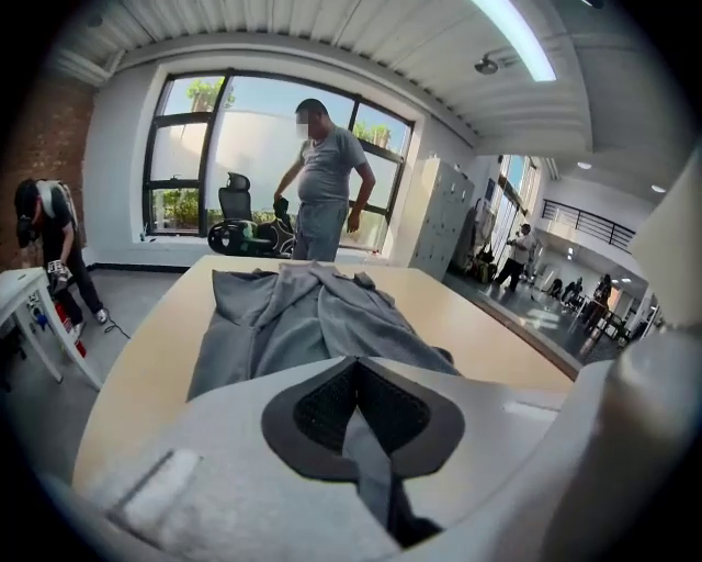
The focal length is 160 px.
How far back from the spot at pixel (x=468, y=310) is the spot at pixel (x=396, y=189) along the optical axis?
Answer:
roughly 1.67 m
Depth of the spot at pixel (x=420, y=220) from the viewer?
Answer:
roughly 1.86 m
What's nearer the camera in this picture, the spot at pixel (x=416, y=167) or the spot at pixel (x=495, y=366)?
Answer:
the spot at pixel (x=495, y=366)
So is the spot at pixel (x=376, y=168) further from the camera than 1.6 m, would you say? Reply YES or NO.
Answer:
YES
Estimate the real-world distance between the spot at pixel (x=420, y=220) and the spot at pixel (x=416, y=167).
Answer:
roughly 0.77 m
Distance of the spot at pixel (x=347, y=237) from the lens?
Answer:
roughly 2.43 m
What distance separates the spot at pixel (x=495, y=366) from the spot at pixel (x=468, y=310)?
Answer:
roughly 0.30 m
